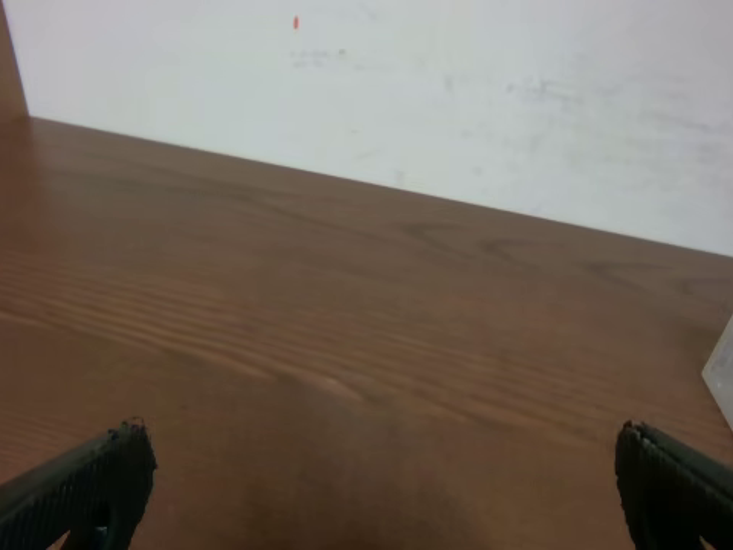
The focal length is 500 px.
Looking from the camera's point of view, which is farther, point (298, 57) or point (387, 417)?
point (298, 57)

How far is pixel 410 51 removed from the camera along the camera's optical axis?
1.716ft

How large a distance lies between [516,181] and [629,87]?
14.7cm

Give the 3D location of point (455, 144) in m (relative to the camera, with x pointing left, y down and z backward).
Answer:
(-0.103, -0.149, -0.566)

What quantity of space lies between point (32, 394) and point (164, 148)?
40.4 centimetres

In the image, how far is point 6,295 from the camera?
0.36 metres

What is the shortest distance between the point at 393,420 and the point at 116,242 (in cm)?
29.4

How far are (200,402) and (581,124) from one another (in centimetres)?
46.8

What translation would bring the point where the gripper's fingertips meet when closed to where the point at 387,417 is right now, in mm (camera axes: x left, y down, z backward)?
(-12, 56, -216)

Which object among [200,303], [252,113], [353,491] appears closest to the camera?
[353,491]

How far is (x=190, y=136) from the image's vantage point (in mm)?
627

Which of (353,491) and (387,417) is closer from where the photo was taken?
(353,491)

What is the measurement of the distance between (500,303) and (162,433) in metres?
0.29

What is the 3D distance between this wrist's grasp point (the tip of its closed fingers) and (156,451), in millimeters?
221

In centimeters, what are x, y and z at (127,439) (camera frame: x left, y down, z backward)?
(4.3, 3.0, -9.0)

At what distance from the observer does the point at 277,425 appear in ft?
0.97

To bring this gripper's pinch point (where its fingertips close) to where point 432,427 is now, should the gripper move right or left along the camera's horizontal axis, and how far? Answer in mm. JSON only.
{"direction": "right", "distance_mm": 40}

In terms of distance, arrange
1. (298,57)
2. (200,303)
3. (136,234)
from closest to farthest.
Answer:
(200,303), (136,234), (298,57)

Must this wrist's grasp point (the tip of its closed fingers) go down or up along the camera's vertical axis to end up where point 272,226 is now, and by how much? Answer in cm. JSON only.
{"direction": "up", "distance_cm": 8.2}

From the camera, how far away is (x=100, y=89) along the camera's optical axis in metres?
0.62

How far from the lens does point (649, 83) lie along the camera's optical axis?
1.623ft

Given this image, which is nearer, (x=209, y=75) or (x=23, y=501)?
(x=23, y=501)

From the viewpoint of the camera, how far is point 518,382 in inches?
13.91

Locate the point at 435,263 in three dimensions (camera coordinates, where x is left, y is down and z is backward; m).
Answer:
(-0.067, -0.011, -0.477)

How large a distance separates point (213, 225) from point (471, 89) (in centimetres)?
30.6

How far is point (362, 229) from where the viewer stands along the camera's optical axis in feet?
1.69

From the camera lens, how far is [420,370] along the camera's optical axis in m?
0.35
